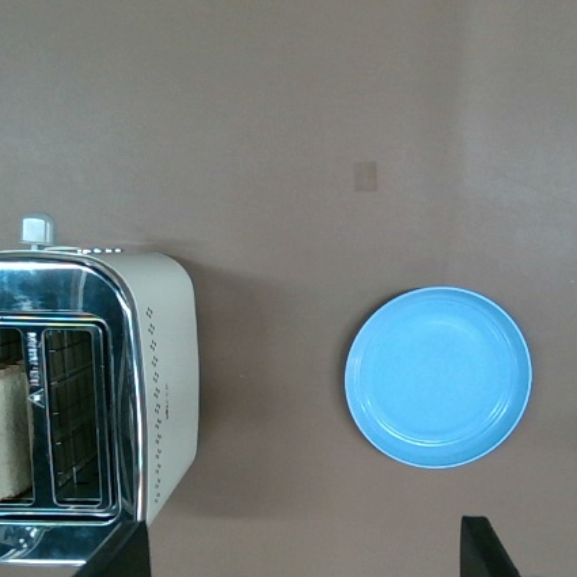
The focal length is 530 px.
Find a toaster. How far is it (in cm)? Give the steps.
Position in the image: (98, 322)
Edge pixels: (65, 247), (65, 564)
Apparent size = 564 - 247 = 317 px
True size ~ 24.8 cm
Distance = focal length * true size / apparent size = 530 * 24.8 / 317 = 41.5 cm
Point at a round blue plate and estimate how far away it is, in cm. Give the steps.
Position in the image: (439, 360)
Edge pixels: (345, 377), (531, 377)
Apparent size = 531 - 345 = 186 px
True size ~ 19.8 cm
Distance = focal length * true size / apparent size = 530 * 19.8 / 186 = 56.4 cm
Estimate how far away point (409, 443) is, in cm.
58.1
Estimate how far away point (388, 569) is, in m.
0.616
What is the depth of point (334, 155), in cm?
54.1
